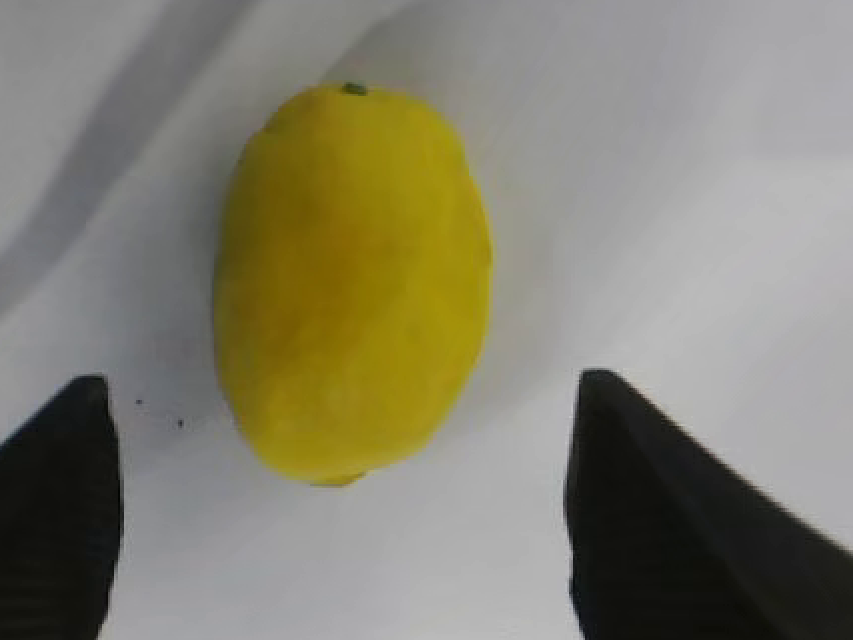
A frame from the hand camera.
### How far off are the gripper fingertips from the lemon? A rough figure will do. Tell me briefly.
Around 4 centimeters to the lemon.

